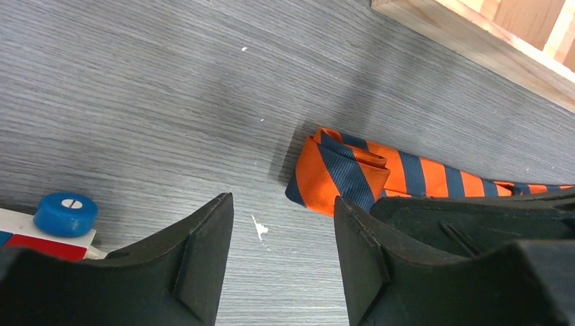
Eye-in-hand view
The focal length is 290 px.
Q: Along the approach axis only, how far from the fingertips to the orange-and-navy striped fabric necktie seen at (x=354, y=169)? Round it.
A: about 3 centimeters
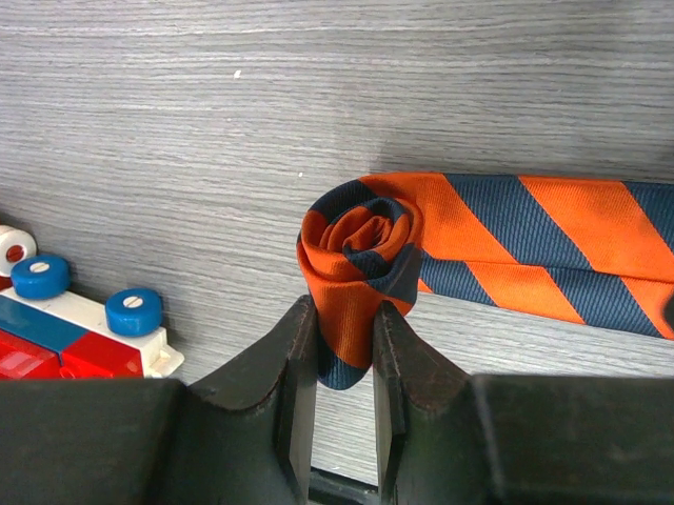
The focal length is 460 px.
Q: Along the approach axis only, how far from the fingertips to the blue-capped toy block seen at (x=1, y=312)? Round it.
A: about 5 centimeters
